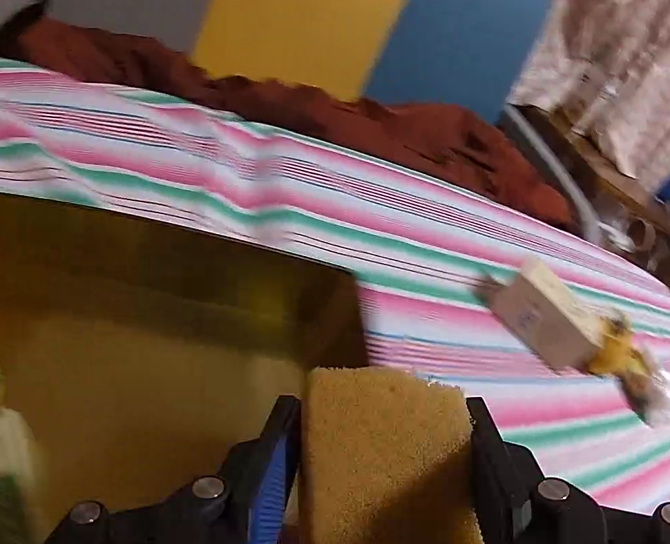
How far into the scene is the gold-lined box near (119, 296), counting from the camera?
Around 22.1 centimetres.
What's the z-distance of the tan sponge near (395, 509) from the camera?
8.7 centimetres from the camera.
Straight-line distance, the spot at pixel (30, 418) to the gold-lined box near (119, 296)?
Estimated: 8.8 centimetres.
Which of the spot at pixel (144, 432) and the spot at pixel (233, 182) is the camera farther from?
The spot at pixel (233, 182), it's more distant.
